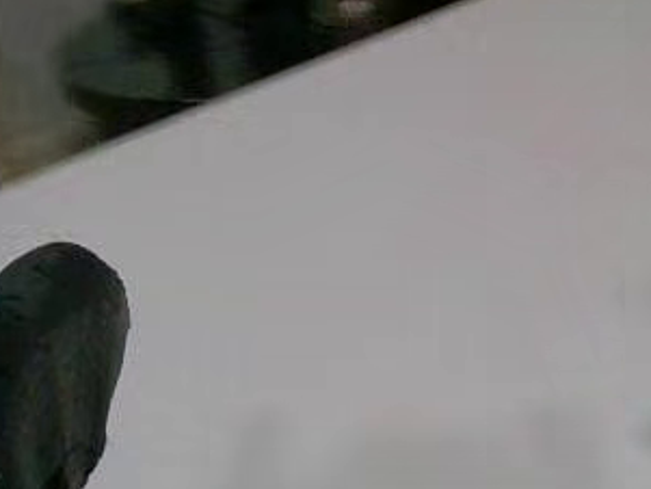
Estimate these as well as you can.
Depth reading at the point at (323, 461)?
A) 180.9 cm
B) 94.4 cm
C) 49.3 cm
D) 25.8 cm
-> D) 25.8 cm
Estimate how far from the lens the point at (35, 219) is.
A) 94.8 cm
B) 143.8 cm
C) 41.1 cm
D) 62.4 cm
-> C) 41.1 cm
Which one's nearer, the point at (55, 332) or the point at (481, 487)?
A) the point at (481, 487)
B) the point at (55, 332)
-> B) the point at (55, 332)
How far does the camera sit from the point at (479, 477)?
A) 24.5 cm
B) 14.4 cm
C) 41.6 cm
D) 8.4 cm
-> A) 24.5 cm
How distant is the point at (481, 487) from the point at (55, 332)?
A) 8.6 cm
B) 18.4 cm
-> B) 18.4 cm
